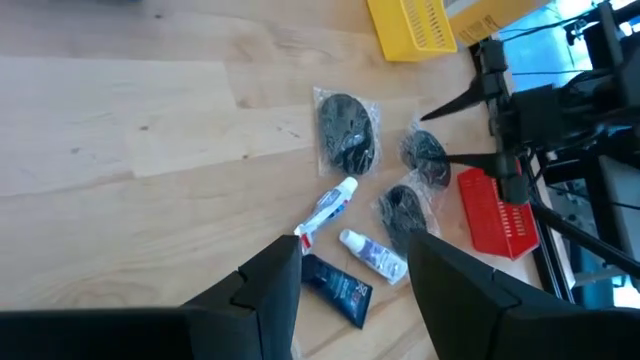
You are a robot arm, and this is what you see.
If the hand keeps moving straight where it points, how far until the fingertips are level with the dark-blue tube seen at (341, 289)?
6.2 in
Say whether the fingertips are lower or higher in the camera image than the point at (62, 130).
lower
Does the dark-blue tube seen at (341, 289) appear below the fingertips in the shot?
yes
